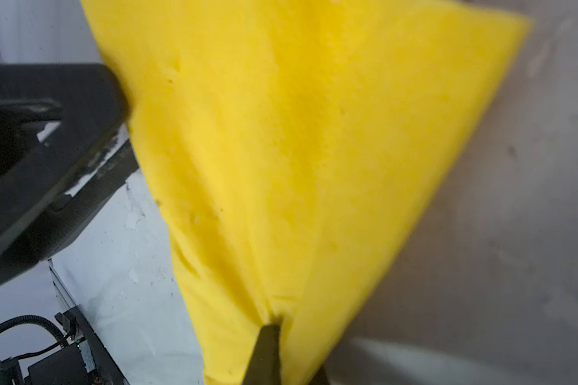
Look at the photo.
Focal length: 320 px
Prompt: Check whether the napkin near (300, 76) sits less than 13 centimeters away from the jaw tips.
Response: Yes.

